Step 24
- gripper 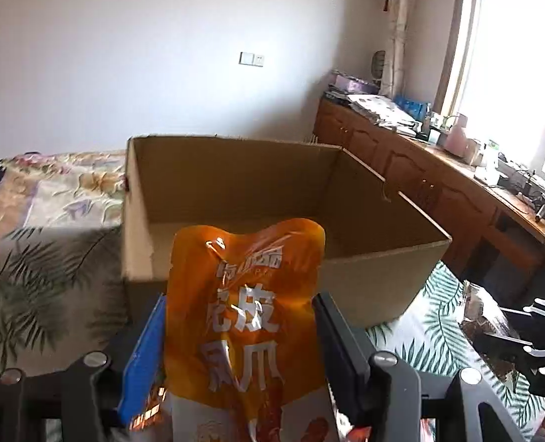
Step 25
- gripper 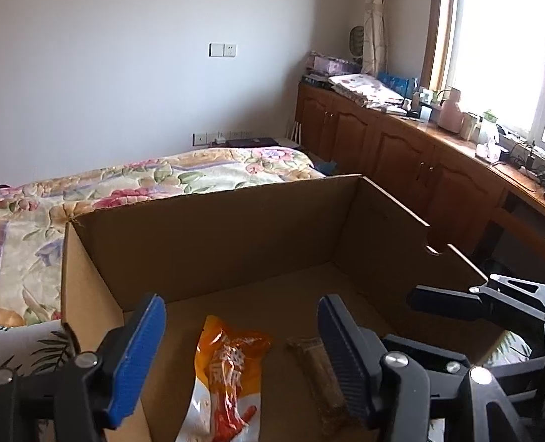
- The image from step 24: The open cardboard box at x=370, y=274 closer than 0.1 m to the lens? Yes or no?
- no
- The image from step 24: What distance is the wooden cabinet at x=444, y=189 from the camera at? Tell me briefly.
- It's about 1.316 m away.
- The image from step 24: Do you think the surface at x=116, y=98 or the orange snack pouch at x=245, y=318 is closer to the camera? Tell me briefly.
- Closer: the orange snack pouch at x=245, y=318
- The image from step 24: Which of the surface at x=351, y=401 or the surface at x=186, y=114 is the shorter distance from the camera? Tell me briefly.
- Pretty sure it's the surface at x=351, y=401.
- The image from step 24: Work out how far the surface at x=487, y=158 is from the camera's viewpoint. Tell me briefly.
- Close to 1.227 m.
